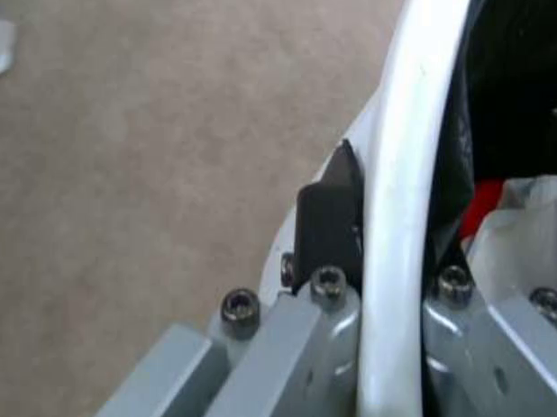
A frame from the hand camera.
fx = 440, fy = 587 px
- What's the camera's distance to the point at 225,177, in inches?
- The range from the camera to the point at 225,177 is 22.4 inches.
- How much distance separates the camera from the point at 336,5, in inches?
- In this image, the depth of the point at 336,5 is roughly 30.6 inches.
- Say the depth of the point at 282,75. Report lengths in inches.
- The camera is separated from the point at 282,75 by 26.3 inches.
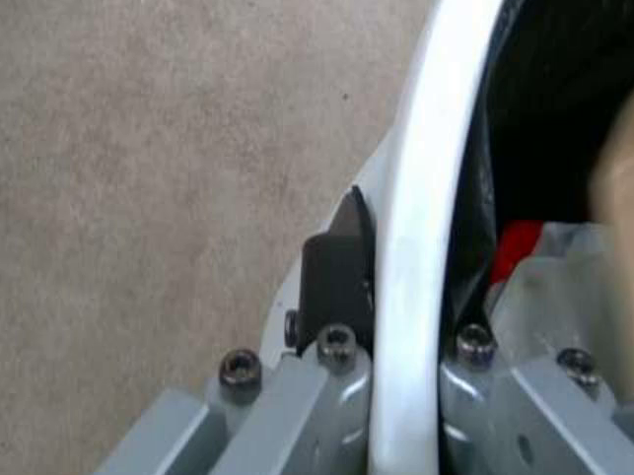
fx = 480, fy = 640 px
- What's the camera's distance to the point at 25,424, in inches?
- The range from the camera to the point at 25,424 is 14.6 inches.
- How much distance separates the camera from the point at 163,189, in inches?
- In this image, the depth of the point at 163,189 is roughly 19.5 inches.
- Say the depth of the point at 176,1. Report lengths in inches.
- The camera is separated from the point at 176,1 by 24.0 inches.
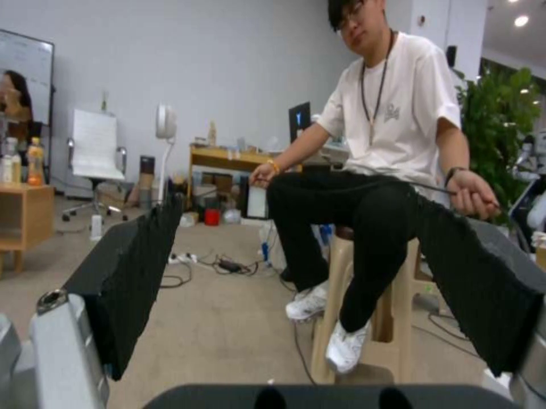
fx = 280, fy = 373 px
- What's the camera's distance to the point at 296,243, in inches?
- The range from the camera to the point at 296,243 is 44.3 inches.
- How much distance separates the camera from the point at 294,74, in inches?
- In this image, the depth of the point at 294,74 is roughly 197.5 inches.
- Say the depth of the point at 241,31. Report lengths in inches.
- The camera is separated from the point at 241,31 by 184.6 inches.
